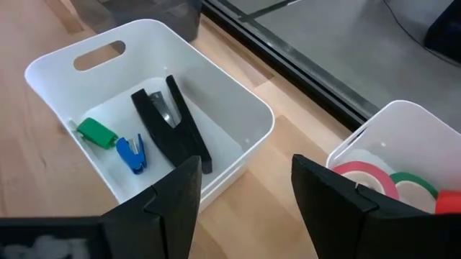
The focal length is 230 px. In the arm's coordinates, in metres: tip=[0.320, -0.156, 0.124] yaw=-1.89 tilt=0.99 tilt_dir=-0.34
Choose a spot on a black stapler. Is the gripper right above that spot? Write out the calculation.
Black stapler: pixel (173, 126)
Going straight down, the gripper lands at: (234, 235)
Offset right in the picture ~ -0.066 m
Offset up in the picture ~ 0.097 m
Picture right, in the arm's axes = (cos(yaw), sin(yaw)) = (cos(-1.89), sin(-1.89)) = (-0.314, -0.949)
Picture up, in the arm's axes = (-sin(yaw), cos(yaw)) = (0.949, -0.314)
Move = offset right * picture right + offset up * picture up = -0.066 * (-0.314, -0.949) + 0.097 * (0.949, -0.314) = (0.113, 0.032) m
Goal = tip + move = (0.320, -0.156) + (0.113, 0.032) = (0.433, -0.124) m
Length of the move = sqrt(0.113**2 + 0.032**2) = 0.117 m
Lined up (within 0.02 m)? 0.117 >= 0.02, so no
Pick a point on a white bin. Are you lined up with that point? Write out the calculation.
White bin: pixel (248, 108)
Going straight down, the gripper lands at: (234, 235)
Offset right in the picture ~ 0.009 m
Offset up in the picture ~ 0.099 m
Picture right, in the arm's axes = (cos(yaw), sin(yaw)) = (cos(-1.89), sin(-1.89)) = (-0.314, -0.949)
Picture up, in the arm's axes = (-sin(yaw), cos(yaw)) = (0.949, -0.314)
Move = offset right * picture right + offset up * picture up = 0.009 * (-0.314, -0.949) + 0.099 * (0.949, -0.314) = (0.091, -0.040) m
Goal = tip + move = (0.320, -0.156) + (0.091, -0.040) = (0.411, -0.196) m
Length of the move = sqrt(0.091**2 + (-0.040)**2) = 0.099 m
Lined up (within 0.02 m)? 0.099 >= 0.02, so no
